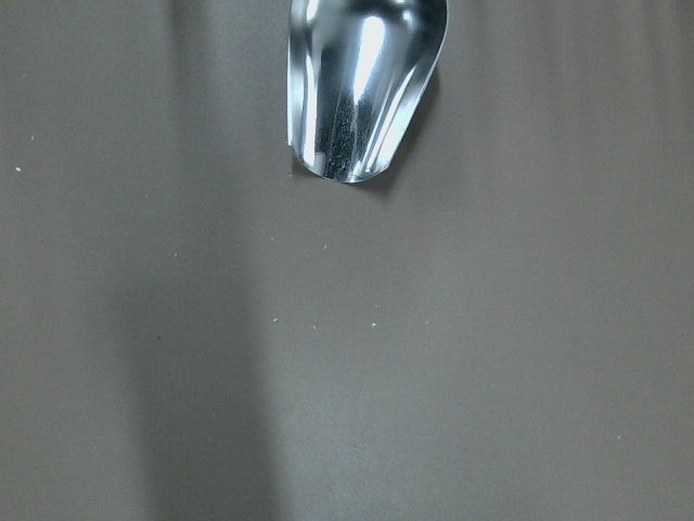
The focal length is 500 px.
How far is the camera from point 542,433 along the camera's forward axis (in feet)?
1.150

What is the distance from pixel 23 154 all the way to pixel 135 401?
182 millimetres

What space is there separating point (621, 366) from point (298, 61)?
0.302 meters

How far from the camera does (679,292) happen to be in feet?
1.157

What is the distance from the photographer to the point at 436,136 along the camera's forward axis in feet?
1.134

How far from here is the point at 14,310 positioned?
337 millimetres

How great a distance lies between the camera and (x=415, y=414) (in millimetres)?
347

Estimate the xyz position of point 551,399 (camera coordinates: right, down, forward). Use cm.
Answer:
(14.2, 9.9, 35.0)

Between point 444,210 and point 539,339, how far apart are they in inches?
4.41

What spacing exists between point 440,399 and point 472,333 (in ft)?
0.167

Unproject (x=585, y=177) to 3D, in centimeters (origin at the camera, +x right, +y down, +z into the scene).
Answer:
(16.5, -5.7, 34.9)

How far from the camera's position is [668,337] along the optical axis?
35.3 cm

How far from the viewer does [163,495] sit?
1.120 feet

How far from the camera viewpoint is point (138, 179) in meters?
0.339

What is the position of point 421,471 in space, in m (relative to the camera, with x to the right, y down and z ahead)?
(0.051, 0.147, 0.348)

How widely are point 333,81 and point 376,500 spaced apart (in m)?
0.283

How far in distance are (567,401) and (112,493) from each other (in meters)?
0.320

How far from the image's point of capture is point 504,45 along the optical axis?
13.64 inches
